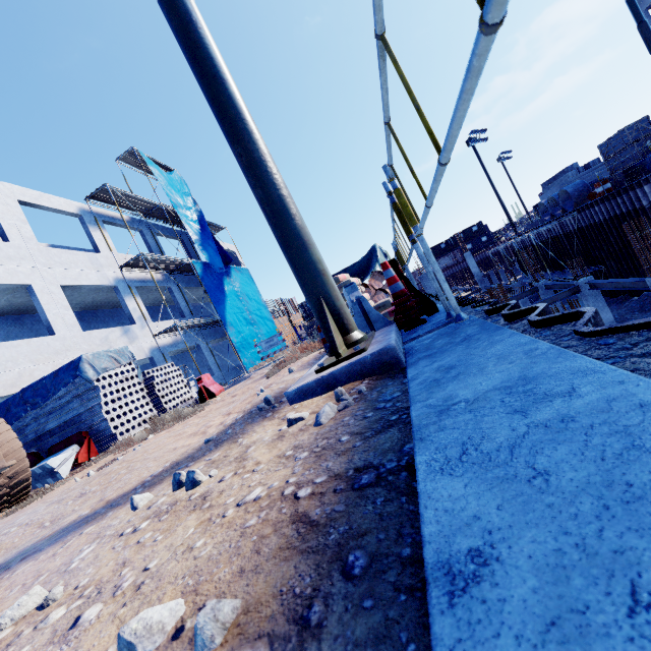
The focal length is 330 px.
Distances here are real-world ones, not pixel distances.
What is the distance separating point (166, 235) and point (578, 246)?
29.1 m

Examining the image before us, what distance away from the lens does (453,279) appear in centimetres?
5938

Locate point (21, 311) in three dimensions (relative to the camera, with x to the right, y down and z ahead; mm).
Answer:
(-14386, -651, 15422)

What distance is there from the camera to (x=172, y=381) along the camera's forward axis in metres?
11.1

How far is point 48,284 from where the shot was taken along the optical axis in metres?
13.2

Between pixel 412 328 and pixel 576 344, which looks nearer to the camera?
pixel 576 344

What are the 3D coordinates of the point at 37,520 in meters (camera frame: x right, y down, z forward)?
(-3.41, 2.30, 3.85)

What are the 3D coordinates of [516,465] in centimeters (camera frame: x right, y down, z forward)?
(42, 31, 72)

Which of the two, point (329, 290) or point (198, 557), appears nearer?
point (198, 557)

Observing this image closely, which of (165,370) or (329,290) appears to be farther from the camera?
(165,370)

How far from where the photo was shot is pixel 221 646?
2.13 feet

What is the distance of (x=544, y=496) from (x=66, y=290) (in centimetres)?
1972

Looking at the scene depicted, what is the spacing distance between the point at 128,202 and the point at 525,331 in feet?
67.8

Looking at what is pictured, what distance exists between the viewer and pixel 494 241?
5991 centimetres

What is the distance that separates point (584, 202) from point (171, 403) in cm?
2789

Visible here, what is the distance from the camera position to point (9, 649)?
1057 mm

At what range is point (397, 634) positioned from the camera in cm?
53

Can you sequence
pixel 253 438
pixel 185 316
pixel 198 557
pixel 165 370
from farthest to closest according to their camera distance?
pixel 185 316, pixel 165 370, pixel 253 438, pixel 198 557

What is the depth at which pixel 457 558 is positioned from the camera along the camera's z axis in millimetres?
564

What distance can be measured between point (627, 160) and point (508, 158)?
3550 cm

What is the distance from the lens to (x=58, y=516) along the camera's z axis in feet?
12.2

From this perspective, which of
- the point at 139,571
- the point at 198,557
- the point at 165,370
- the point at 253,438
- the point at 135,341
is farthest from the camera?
the point at 135,341

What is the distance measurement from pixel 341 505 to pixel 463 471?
1.23ft
